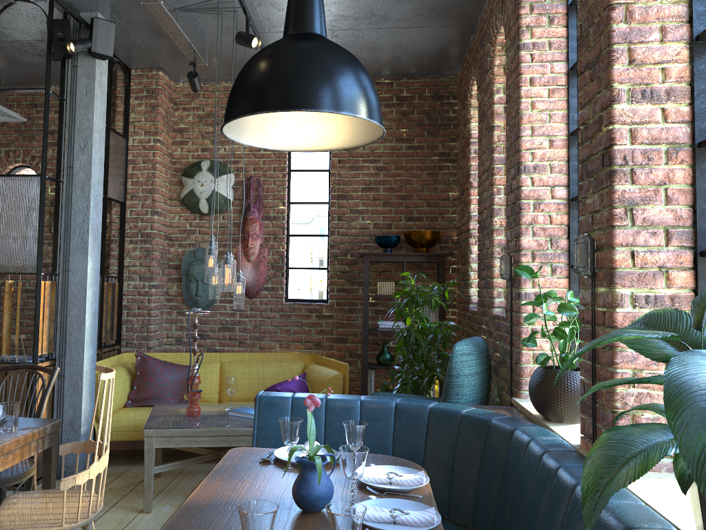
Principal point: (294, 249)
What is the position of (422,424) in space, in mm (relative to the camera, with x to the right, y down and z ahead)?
(603, 826, 2862)

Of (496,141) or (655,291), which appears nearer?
(655,291)

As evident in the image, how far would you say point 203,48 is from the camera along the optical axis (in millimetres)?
5045

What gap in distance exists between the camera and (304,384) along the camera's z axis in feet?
16.9

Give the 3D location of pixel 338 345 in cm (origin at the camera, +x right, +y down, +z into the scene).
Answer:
(40, 87, 554)

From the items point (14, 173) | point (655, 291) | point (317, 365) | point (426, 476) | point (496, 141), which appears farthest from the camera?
point (14, 173)

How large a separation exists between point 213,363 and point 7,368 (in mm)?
2202

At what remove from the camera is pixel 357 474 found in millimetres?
1927

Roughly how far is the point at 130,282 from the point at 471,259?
2.95m

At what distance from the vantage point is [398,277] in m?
5.51

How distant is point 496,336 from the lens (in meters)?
3.69

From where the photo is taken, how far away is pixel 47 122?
414 centimetres

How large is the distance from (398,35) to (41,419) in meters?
3.66

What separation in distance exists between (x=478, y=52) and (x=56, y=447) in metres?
3.77

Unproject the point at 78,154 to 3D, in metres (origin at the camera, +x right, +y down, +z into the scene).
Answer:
(-1.55, -0.67, 4.35)

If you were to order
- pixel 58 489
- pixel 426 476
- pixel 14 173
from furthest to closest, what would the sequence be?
pixel 14 173
pixel 58 489
pixel 426 476

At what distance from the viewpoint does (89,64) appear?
172 inches

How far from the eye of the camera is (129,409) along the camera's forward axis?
471 cm

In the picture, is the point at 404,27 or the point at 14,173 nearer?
the point at 404,27

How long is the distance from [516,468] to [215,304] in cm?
376

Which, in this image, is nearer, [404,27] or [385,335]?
[404,27]

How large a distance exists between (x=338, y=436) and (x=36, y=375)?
2.23 m

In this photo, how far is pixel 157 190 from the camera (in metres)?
5.47
